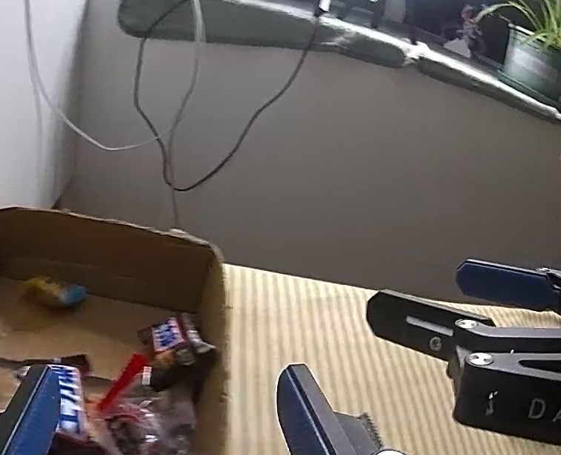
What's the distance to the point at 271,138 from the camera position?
678 mm

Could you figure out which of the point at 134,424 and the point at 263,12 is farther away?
The point at 263,12

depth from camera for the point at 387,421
293 mm

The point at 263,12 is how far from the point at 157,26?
146 mm

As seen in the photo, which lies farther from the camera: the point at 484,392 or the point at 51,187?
The point at 51,187

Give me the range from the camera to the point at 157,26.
564 mm

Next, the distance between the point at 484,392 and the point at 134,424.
158 mm

